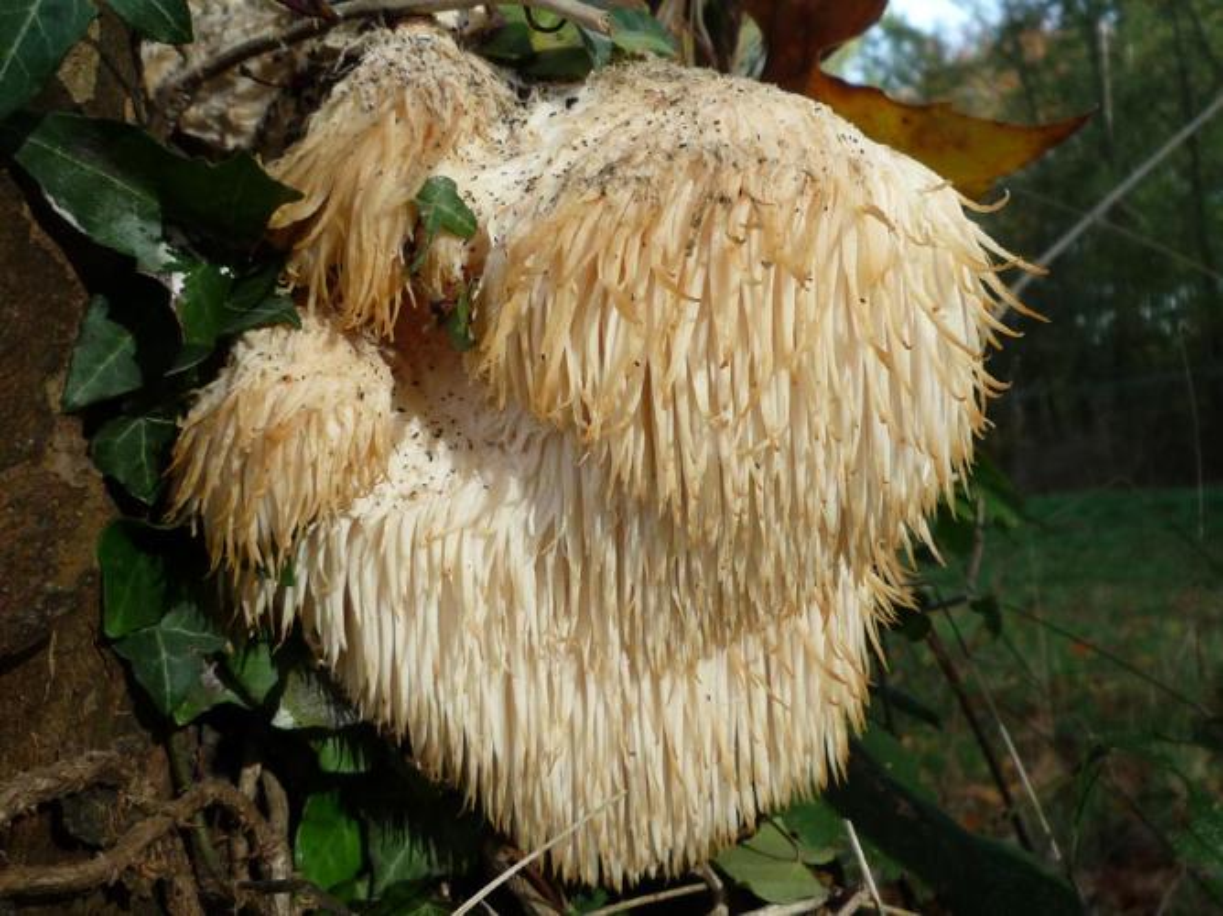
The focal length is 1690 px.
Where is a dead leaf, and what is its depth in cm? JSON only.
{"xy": [941, 132], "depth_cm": 56.6}
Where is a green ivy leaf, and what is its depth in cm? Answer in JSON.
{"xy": [132, 577], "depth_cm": 50.5}
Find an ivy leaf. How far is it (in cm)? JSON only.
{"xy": [218, 195], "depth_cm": 48.9}
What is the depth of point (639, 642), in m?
0.52
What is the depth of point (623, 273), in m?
0.46
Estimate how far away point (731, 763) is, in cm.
54.1
